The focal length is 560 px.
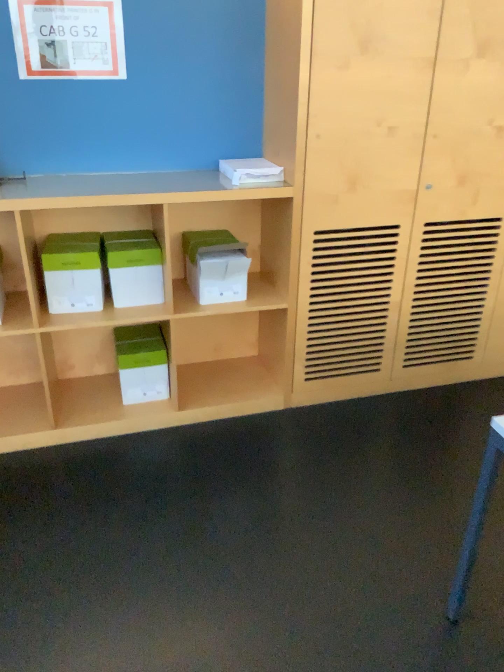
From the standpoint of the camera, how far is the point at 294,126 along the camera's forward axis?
223 cm

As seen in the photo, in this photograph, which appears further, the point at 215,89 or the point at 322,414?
the point at 322,414

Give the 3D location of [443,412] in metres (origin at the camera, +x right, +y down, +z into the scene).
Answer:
(0.94, 0.41, 2.74)

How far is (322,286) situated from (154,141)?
3.25ft

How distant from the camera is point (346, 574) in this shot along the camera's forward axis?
186 cm

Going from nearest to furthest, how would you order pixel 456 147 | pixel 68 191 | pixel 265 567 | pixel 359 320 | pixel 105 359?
pixel 265 567 < pixel 68 191 < pixel 456 147 < pixel 359 320 < pixel 105 359

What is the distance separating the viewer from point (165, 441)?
2502 mm

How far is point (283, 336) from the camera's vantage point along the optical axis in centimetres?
269

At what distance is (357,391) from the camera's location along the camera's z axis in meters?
2.84

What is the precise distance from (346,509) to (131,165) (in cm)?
171

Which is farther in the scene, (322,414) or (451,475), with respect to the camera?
(322,414)

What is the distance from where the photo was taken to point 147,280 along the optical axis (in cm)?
244

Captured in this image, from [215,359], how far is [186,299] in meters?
0.50

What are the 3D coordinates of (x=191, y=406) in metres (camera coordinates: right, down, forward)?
(-0.28, 0.37, 2.66)

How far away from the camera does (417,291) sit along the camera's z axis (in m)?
2.71

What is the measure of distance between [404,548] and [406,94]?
1747 millimetres

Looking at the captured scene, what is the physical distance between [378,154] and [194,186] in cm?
80

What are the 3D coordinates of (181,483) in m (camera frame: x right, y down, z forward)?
(-0.28, 0.62, 2.26)

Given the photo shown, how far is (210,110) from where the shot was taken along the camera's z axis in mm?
2514

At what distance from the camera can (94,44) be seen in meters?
2.28

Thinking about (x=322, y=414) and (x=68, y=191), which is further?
(x=322, y=414)

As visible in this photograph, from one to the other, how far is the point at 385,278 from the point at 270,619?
1.56 metres

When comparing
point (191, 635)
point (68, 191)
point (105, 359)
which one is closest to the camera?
point (191, 635)
